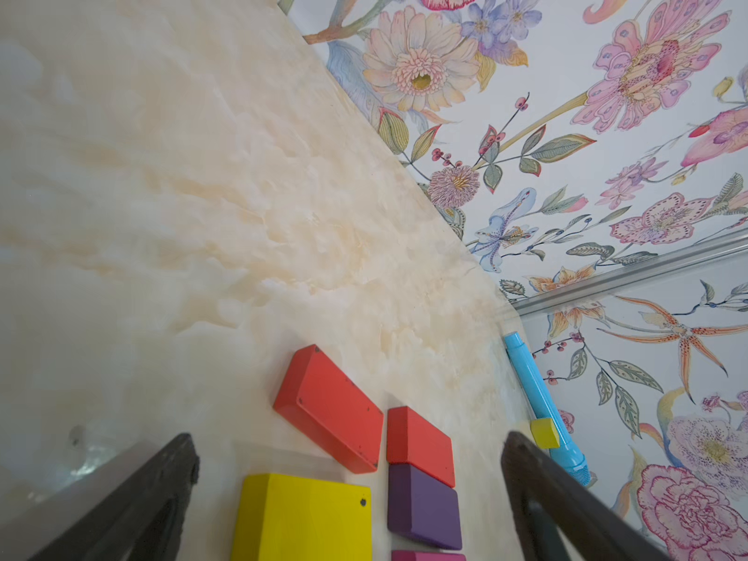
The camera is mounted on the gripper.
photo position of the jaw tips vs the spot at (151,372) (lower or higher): Lower.
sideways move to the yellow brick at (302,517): 2cm to the left.
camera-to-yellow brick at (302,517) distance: 11cm.
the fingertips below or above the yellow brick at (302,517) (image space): Above.
